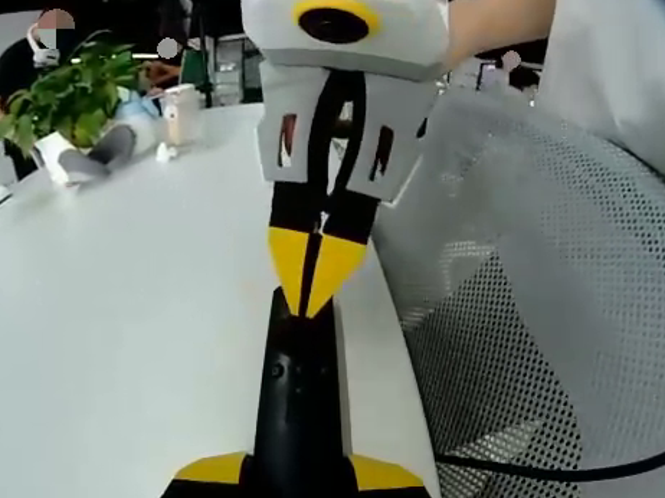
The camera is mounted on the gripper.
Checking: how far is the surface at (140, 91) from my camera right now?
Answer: It's 19.8 in away.
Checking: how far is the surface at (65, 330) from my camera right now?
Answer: It's 5.9 in away.
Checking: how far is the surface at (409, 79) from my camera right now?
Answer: It's 4.5 in away.
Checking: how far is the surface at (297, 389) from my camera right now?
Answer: It's 4.8 in away.
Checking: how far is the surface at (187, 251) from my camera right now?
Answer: It's 9.3 in away.
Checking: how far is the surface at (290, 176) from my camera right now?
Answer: It's 5.2 in away.
